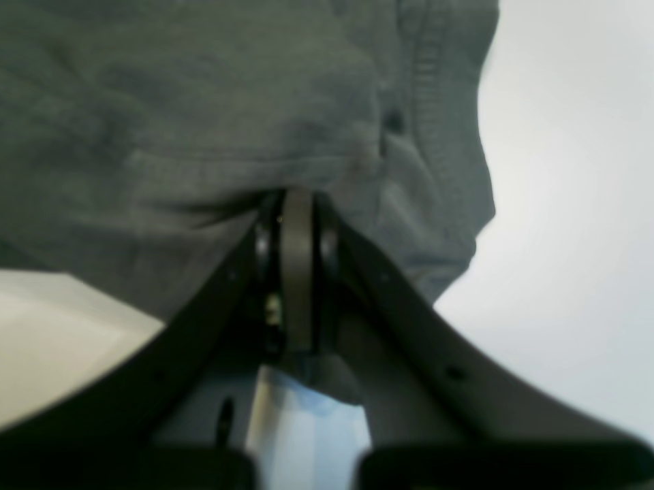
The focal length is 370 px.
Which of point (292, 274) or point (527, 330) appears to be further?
point (527, 330)

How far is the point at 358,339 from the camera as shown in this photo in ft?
0.279

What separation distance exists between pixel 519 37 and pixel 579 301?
0.110 metres

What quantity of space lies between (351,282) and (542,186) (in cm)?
11.1

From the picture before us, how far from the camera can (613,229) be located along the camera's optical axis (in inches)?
6.71

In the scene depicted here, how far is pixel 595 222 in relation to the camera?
0.166m

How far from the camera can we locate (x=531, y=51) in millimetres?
155

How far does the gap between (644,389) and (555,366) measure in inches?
2.32

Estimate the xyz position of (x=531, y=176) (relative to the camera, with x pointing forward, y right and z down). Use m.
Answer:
(0.151, 0.079, -0.027)

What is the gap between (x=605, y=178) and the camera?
0.170 m

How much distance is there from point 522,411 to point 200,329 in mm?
52

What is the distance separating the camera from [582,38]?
16.7cm

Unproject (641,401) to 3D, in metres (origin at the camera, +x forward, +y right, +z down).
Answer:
(0.176, 0.141, 0.071)

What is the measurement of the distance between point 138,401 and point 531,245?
147 mm

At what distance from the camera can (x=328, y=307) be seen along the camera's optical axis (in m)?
0.095

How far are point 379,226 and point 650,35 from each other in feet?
0.579

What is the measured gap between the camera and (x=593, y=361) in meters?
0.164

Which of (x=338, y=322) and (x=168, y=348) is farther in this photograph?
(x=338, y=322)

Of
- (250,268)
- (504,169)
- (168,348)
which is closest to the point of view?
(168,348)

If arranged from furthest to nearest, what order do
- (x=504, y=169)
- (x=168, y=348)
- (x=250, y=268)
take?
(x=504, y=169) > (x=250, y=268) > (x=168, y=348)

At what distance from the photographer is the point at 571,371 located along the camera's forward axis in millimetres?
158

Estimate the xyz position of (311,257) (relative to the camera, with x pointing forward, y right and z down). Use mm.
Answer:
(93, -4, 3)

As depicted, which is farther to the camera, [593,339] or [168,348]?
[593,339]
